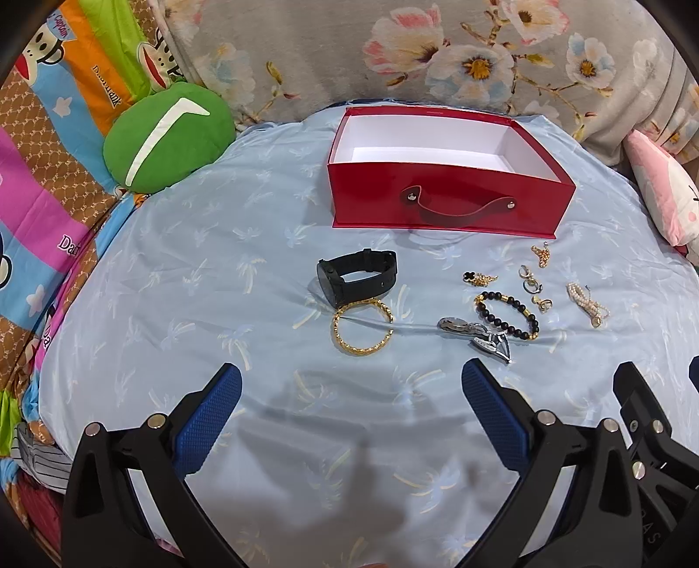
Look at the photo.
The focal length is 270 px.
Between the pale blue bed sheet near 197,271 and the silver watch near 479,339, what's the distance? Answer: About 35.2 cm.
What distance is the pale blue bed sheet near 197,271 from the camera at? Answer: About 32.7 cm.
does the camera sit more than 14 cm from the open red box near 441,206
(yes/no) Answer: Yes.
